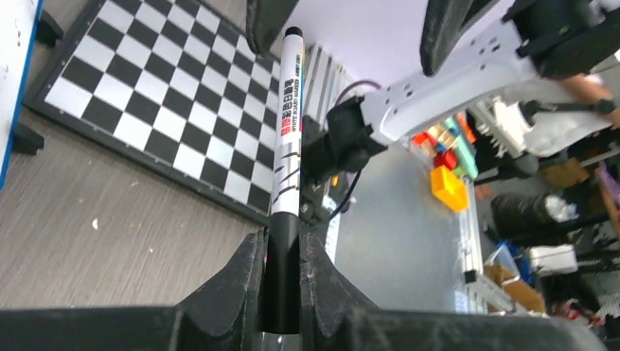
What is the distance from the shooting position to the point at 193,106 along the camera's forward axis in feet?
1.71

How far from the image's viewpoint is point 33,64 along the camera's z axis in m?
0.41

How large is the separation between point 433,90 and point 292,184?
0.39 m

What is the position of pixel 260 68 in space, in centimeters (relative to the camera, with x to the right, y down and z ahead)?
(-7.9, -16.9, 65.3)

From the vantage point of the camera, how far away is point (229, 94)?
0.58 meters

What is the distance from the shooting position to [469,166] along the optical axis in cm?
103.7

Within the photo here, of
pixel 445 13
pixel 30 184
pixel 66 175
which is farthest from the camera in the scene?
pixel 66 175

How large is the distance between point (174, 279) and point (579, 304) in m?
3.82

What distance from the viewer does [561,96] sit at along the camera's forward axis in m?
1.44

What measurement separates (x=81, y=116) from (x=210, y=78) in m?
0.20

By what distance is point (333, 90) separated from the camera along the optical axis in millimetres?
823

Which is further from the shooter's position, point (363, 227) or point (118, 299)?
point (363, 227)

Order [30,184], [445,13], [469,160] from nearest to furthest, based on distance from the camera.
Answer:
[445,13] → [30,184] → [469,160]

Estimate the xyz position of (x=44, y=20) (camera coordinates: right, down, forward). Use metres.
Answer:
(-0.276, -0.161, 0.410)

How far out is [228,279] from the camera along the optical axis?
9.3cm

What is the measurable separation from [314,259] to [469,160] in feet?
3.33

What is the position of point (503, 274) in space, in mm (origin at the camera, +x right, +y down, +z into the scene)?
(913, 473, 1975)

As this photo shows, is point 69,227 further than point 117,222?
No

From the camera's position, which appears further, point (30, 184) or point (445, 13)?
point (30, 184)

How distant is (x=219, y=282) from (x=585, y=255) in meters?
4.02

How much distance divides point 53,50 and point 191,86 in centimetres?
16.1

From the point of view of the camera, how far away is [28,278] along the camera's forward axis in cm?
33.6

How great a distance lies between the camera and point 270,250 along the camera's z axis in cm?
11.7
